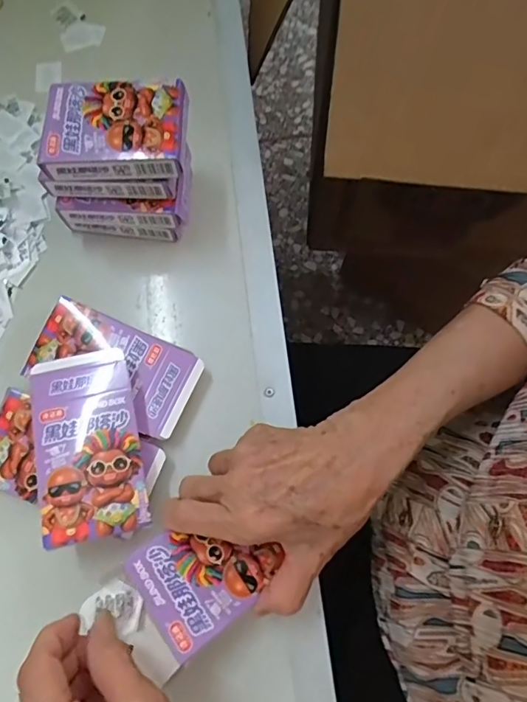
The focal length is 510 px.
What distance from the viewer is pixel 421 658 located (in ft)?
1.174

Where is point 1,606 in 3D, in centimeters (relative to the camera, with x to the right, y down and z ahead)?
(-18.1, 17.7, 35.0)

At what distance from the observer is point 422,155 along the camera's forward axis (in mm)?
371

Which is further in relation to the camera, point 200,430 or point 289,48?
point 289,48

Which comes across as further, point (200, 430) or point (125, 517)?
point (200, 430)

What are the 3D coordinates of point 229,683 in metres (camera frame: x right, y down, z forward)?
(-0.022, 0.218, 0.331)

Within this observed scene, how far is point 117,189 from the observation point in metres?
0.360

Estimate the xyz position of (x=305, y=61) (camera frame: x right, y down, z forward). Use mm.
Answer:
(100, -682, 1190)

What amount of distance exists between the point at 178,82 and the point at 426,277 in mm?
602

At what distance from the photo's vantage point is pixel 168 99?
340 mm

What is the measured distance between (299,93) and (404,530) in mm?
1090

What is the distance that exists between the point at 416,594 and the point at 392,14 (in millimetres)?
365

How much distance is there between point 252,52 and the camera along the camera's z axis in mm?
502

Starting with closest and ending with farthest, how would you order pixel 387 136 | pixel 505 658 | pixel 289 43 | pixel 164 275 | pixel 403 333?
1. pixel 505 658
2. pixel 387 136
3. pixel 164 275
4. pixel 403 333
5. pixel 289 43

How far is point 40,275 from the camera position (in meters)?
0.411

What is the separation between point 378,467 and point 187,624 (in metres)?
0.141

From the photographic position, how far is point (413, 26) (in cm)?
23.2

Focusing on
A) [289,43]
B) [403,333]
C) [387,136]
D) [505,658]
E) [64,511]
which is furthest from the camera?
[289,43]

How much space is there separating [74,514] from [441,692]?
0.918 feet

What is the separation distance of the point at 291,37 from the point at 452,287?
2.600 feet

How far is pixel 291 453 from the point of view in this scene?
0.290 m

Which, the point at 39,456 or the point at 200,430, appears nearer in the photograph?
the point at 39,456

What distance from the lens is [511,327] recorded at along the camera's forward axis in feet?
1.088
